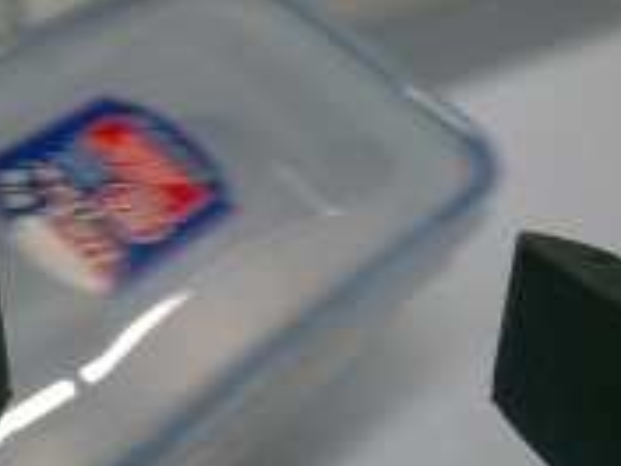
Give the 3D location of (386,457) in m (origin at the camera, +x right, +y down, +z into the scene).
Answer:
(0.022, 0.068, 0.232)

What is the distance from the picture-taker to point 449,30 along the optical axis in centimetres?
36.8

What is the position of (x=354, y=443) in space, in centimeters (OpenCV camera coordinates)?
(1.3, 6.4, 23.3)

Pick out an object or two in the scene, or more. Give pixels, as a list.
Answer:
- box [160,231]

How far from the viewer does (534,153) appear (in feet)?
1.088

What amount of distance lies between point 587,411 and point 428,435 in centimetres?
15.3

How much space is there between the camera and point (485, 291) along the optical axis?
28.2cm

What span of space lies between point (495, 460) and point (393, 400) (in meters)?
0.036

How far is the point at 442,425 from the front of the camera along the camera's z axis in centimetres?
24.4

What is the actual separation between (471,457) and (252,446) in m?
0.068

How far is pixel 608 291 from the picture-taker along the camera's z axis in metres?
0.092

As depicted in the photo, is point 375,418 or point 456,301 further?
point 456,301

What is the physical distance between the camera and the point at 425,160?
24.6 centimetres

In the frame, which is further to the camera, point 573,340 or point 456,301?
point 456,301

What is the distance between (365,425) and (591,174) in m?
0.157

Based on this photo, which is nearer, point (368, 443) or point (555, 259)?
point (555, 259)

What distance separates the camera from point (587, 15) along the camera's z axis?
0.396 m

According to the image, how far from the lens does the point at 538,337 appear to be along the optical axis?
10.3cm
